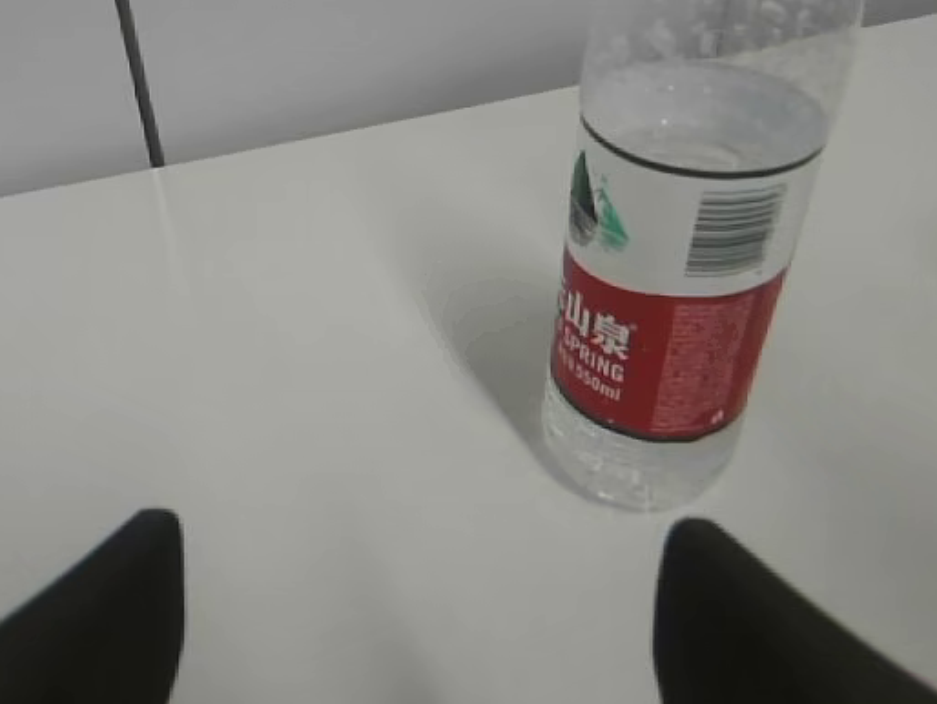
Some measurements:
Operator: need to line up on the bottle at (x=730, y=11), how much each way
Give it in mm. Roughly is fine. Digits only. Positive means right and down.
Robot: (66, -67)
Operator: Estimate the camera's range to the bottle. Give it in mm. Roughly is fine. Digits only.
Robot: 198
